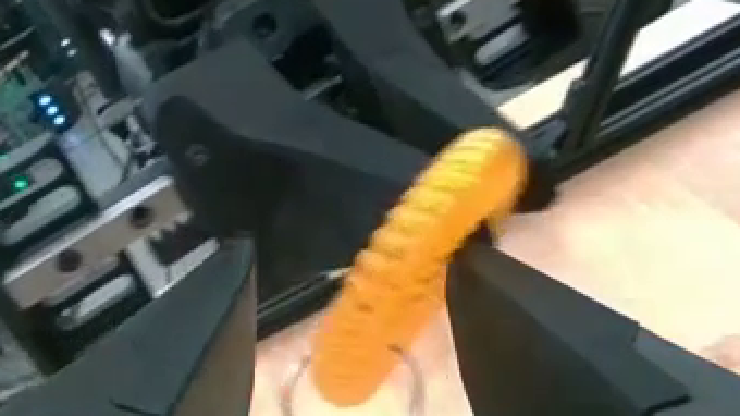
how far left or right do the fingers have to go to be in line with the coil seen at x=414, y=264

Right: 0.009 m

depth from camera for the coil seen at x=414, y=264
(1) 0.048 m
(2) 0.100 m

(2)

